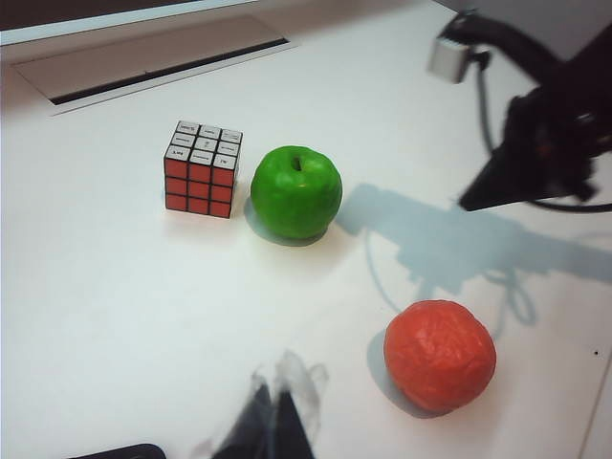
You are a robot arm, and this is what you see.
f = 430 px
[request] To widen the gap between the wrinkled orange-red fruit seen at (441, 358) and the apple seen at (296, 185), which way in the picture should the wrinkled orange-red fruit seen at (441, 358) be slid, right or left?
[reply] right
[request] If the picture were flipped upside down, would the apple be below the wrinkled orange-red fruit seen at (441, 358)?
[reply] yes
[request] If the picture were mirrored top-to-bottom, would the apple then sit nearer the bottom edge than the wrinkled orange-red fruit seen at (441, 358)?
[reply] yes
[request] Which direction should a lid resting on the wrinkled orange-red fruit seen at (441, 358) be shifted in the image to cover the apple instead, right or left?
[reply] left
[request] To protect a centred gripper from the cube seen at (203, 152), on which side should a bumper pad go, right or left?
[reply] left
